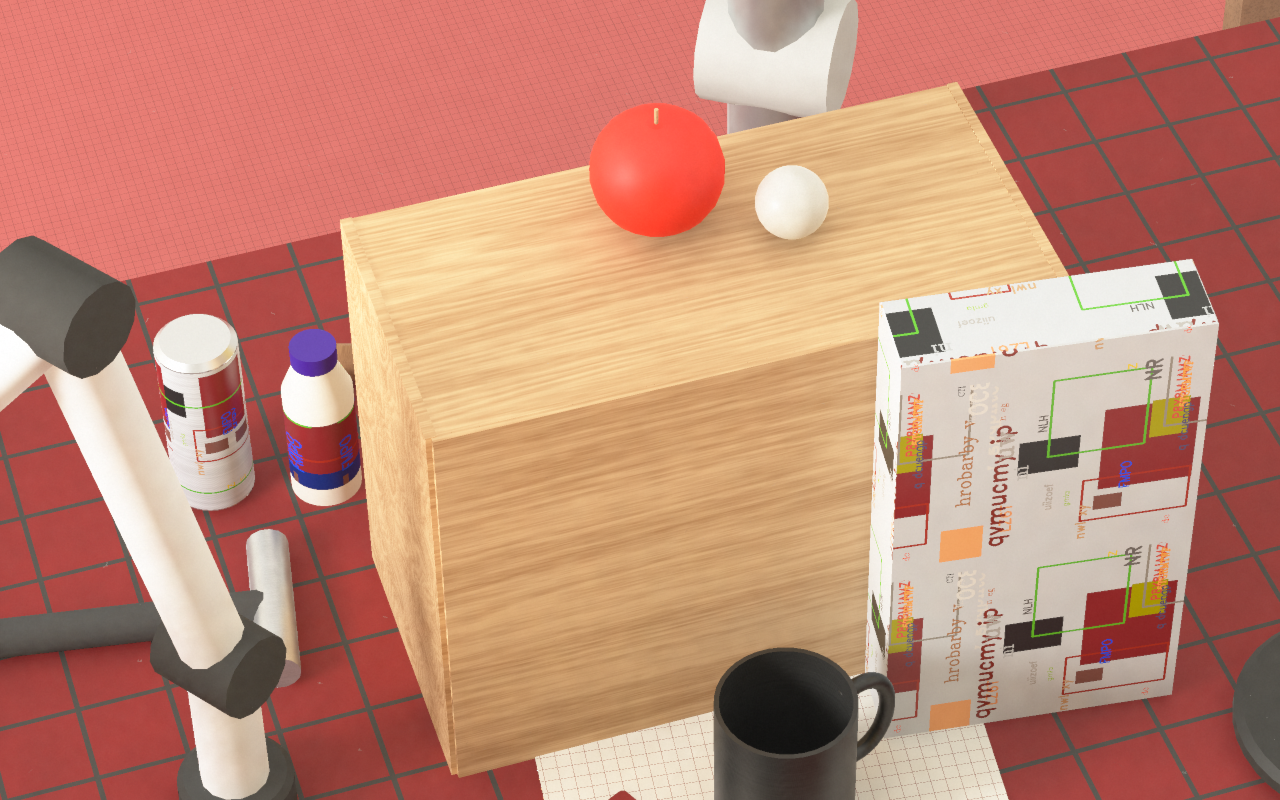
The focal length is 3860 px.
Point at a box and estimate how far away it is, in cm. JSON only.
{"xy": [1035, 493], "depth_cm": 222.3}
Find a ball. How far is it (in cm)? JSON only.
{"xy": [791, 202], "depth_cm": 221.4}
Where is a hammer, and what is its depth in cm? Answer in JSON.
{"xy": [144, 618], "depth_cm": 240.6}
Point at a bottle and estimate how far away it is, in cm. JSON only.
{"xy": [320, 421], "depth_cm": 244.8}
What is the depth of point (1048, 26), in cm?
422.2
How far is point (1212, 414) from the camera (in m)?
2.549
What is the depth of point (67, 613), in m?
2.408
